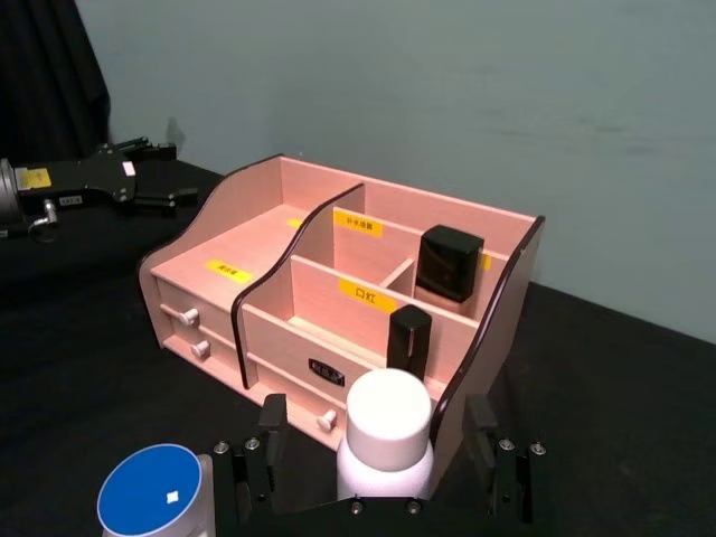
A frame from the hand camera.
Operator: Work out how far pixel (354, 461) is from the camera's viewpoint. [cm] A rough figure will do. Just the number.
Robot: 18
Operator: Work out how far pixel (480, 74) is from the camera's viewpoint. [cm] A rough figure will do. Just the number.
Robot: 46
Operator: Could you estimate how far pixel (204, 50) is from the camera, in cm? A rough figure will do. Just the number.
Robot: 71
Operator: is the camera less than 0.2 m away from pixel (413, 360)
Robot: no
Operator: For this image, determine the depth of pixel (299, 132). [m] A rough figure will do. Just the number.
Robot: 0.66
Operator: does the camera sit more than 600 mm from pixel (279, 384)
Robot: no
